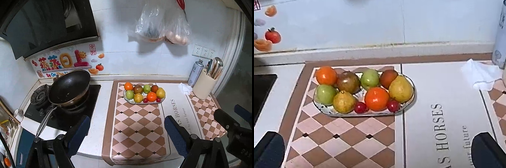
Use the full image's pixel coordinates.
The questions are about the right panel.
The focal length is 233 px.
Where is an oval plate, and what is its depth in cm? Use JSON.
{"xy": [395, 113], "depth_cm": 57.1}
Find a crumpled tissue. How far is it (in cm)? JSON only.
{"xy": [480, 74], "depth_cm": 65.6}
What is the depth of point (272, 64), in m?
0.807
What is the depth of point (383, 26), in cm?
71.4
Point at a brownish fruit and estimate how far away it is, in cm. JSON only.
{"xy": [348, 82], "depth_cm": 62.1}
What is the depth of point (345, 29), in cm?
72.3
